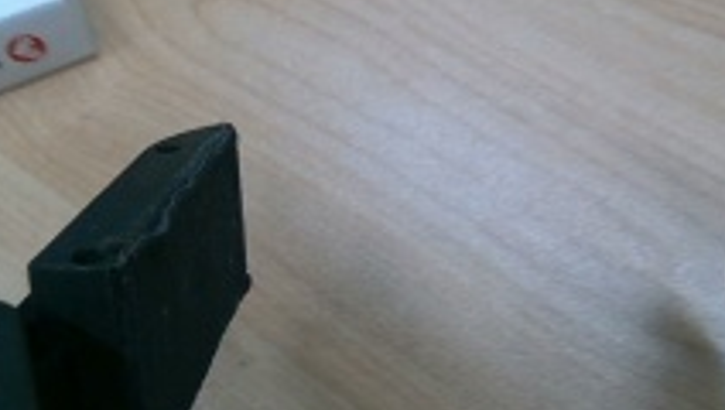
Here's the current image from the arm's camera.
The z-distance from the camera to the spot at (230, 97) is 5.5 in.
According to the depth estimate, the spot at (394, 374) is 4.5 in from the camera.
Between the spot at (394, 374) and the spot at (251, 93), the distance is 2.3 in.
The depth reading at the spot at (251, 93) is 5.5 in.
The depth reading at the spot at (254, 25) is 5.8 in.
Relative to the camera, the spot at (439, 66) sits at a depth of 5.4 in.
